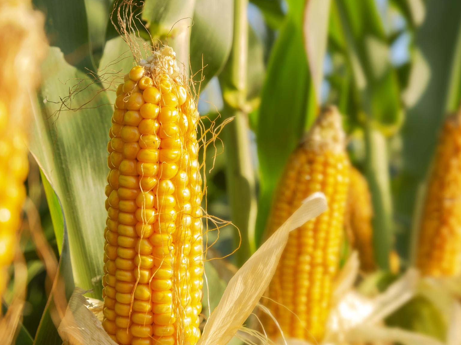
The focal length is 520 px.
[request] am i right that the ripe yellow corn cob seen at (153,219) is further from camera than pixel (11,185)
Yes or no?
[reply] yes
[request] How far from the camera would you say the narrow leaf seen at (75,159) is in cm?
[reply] approximately 31.2cm
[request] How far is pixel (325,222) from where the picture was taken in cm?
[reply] approximately 43.7cm
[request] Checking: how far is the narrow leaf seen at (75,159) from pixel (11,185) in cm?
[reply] approximately 9.9cm
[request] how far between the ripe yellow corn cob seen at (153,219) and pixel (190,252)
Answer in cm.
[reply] approximately 3.2cm
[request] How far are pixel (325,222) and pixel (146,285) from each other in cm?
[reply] approximately 21.0cm
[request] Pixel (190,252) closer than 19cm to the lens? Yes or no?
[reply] no
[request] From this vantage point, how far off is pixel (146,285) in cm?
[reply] approximately 26.3cm
